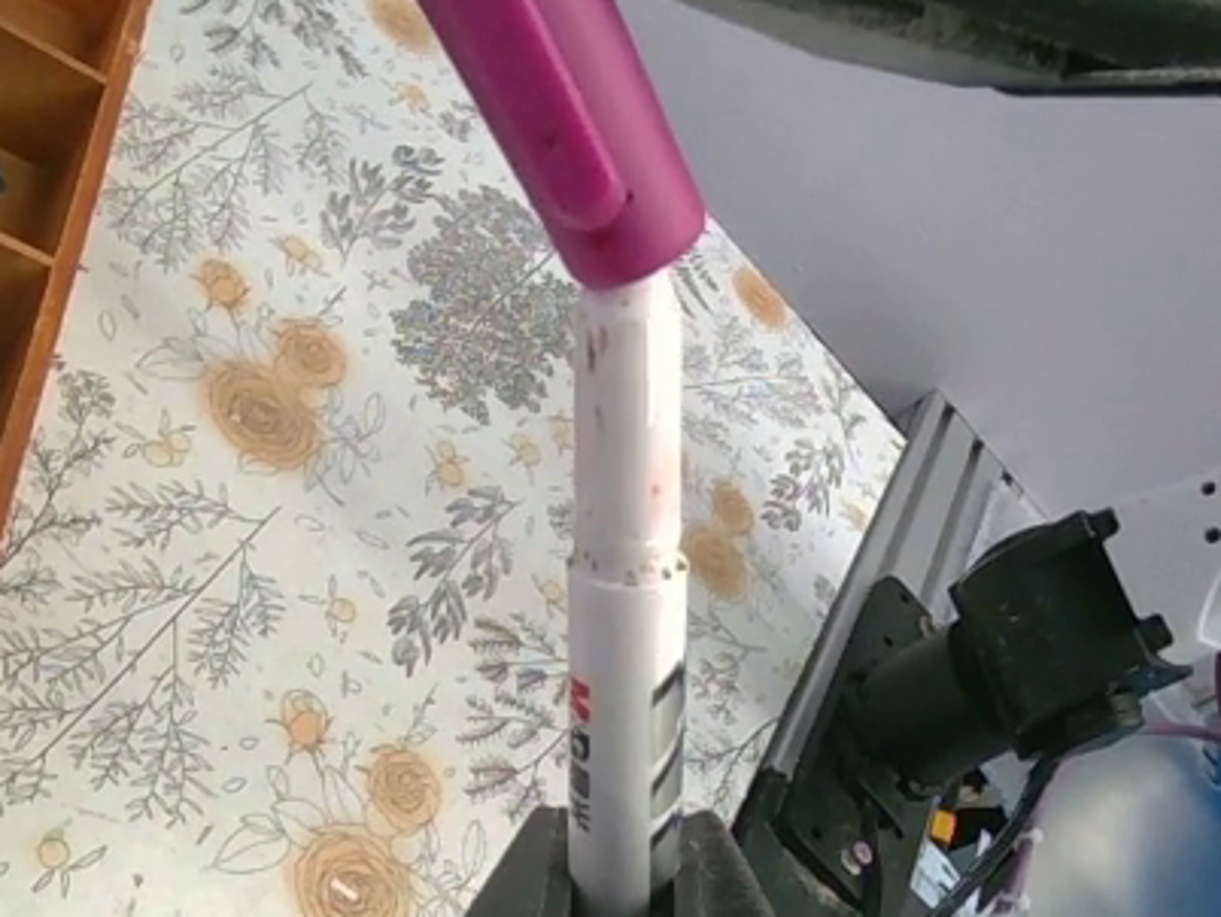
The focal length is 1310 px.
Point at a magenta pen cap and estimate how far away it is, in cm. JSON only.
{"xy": [554, 86], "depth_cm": 8.2}
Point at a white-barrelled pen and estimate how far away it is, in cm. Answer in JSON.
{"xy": [624, 557], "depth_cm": 9.9}
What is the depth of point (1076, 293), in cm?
77.2
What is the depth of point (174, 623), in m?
0.396
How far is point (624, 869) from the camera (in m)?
0.111
